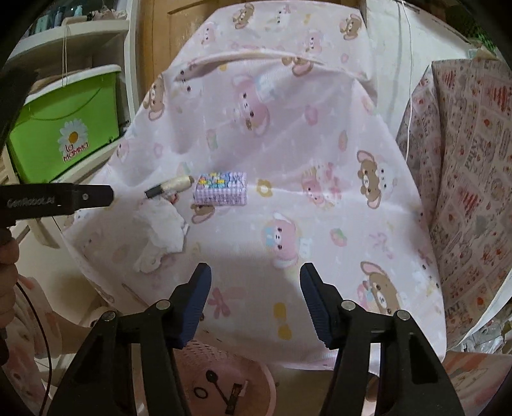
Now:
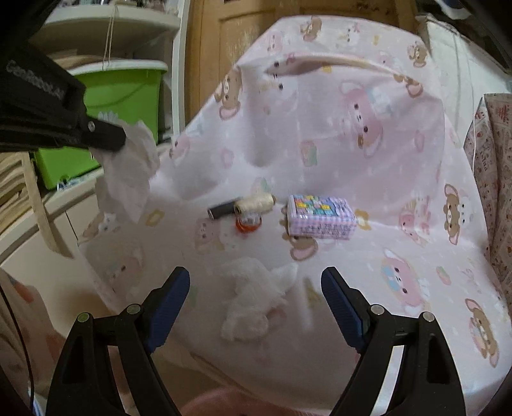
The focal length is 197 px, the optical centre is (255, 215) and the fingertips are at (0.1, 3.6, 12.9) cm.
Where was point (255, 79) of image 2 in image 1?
[170, 86]
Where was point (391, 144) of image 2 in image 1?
[281, 122]
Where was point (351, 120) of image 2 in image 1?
[240, 108]
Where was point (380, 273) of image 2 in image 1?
[260, 232]
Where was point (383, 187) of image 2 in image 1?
[280, 159]
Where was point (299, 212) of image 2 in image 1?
[198, 187]
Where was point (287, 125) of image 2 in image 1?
[196, 119]
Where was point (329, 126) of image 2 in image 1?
[224, 116]
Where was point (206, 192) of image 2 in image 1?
[146, 178]
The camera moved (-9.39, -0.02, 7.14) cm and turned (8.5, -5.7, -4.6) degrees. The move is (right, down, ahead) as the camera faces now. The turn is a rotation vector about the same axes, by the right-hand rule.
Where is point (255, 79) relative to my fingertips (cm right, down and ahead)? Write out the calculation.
Same point in image 1: (170, 86)
Lens distortion: too large to triangulate
Depth by eye ≈ 20.8 cm
Right of the camera ≈ 0.0 cm
Down from the camera ≈ -17.4 cm
From the fingertips = (right, down, depth) − fingertips = (0.0, -17.4, 20.8) − (0.1, 3.6, 12.9) = (-0.1, -21.0, 7.9) cm
Would closing now pinch that exact spot? no
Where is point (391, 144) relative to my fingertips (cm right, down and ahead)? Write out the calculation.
Same point in image 1: (281, 122)
Lens distortion: too large to triangulate
Depth by eye ≈ 17.9 cm
Right of the camera ≈ 15.9 cm
Down from the camera ≈ -8.3 cm
From the fingertips = (right, down, depth) − fingertips = (15.9, -8.3, 17.9) − (0.1, 3.6, 12.9) = (15.8, -11.9, 5.0) cm
Would closing now pinch that exact spot? no
